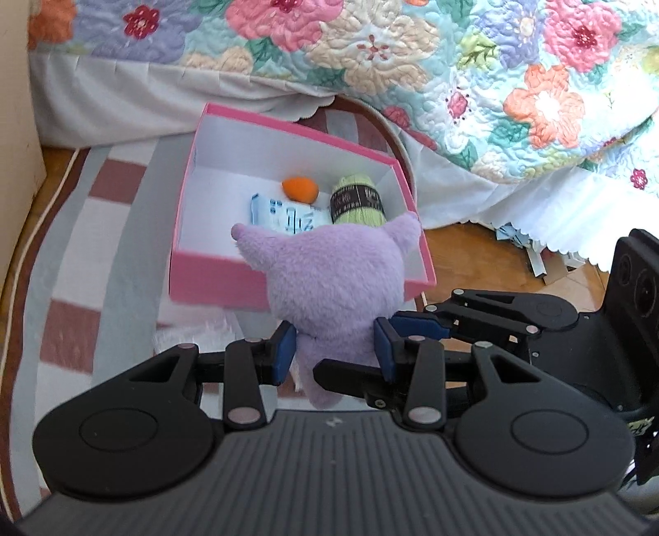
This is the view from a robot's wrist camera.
Operator: To correct an aim that landed on the orange ball at (300, 189) when the white bed skirt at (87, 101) was the target, which way in the image should it move, right or left?
Robot: Left
Operator: Which direction, left or right as seen by the camera, moves the tissue packet at (282, 216) horizontally farther from the white bed skirt?
Robot: Right
Operator: If this picture were rotated 90 degrees clockwise, which of the orange ball at (300, 189) or the white bed skirt would be further left?
Robot: The orange ball
